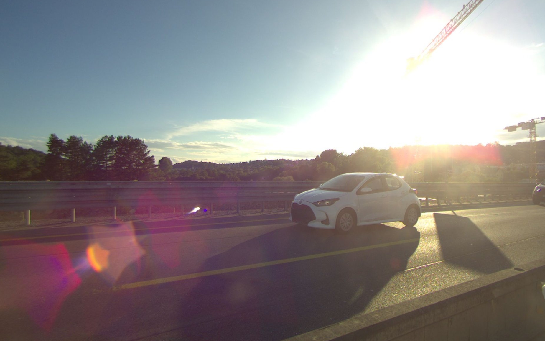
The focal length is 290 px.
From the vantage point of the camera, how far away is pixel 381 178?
7.98m

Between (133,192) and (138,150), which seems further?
(138,150)

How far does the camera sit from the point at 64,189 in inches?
320

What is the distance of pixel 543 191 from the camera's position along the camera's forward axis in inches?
645

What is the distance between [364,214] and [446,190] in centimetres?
1205

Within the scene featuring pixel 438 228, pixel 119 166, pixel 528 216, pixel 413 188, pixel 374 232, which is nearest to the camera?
pixel 374 232

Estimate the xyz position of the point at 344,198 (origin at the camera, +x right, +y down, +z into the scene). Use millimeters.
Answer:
(1835, 674, 7325)

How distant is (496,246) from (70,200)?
10642mm

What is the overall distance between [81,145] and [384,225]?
85931mm

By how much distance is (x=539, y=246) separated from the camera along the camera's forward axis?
611cm

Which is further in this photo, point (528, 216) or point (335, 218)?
point (528, 216)

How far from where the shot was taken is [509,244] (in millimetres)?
6150

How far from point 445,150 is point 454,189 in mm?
2224

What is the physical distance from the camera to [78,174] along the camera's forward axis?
74.0 m

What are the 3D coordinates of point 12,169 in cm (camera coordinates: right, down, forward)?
(-6704, -16, 7557)

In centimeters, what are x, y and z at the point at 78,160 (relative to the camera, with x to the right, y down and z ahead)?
(-4989, -261, 7528)

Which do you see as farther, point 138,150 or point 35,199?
point 138,150

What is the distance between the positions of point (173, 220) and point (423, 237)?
6.50m

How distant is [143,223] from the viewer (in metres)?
7.64

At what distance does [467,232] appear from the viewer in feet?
24.1

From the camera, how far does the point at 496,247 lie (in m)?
5.89

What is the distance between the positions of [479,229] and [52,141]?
9403 cm

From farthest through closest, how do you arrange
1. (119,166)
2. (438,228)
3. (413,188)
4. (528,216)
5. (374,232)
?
(119,166), (528,216), (413,188), (438,228), (374,232)
